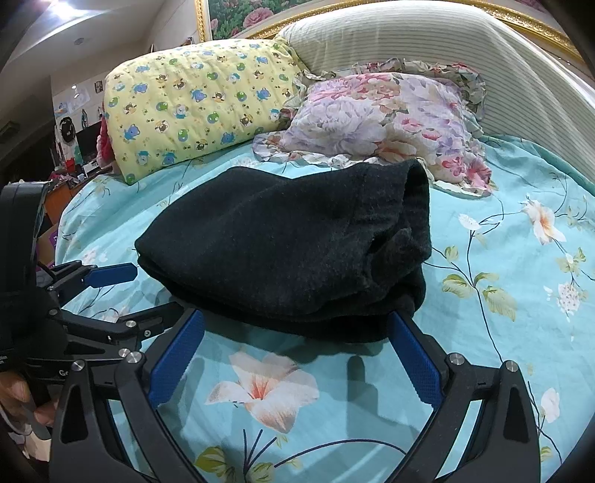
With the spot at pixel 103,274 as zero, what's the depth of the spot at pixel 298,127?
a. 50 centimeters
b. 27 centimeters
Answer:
b
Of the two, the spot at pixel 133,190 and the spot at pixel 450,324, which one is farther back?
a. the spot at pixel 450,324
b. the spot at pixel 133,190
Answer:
b
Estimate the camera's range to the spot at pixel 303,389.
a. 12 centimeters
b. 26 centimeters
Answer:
a
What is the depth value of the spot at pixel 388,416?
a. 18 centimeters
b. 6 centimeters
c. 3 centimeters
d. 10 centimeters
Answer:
d
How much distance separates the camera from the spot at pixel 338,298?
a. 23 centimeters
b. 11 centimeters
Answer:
b
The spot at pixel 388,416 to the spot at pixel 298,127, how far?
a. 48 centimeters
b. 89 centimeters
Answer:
a
